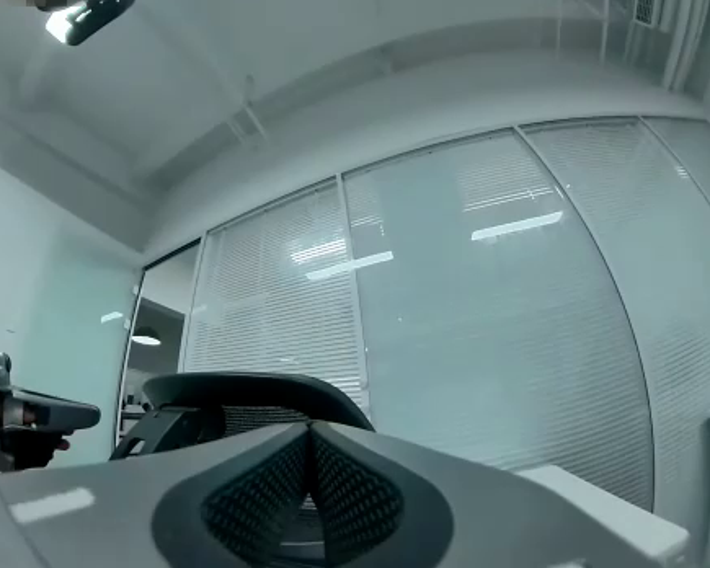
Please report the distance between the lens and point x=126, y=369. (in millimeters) 1416 millimeters
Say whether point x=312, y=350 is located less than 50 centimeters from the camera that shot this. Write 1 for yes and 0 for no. 0
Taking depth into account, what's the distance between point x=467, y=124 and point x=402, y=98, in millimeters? 569 millimeters
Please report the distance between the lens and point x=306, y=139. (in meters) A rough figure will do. 1.70 meters
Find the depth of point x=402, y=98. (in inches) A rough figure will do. 62 inches
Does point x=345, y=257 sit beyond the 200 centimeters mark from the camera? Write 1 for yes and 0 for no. 0
